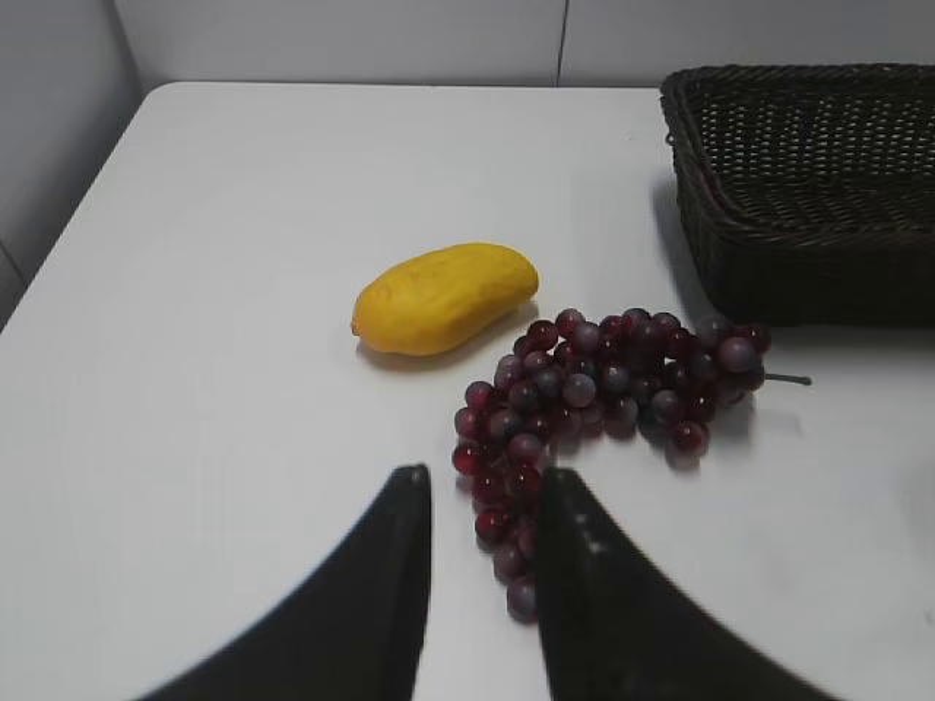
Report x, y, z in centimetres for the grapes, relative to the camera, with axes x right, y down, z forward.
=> [7.4, 4.2, 40.1]
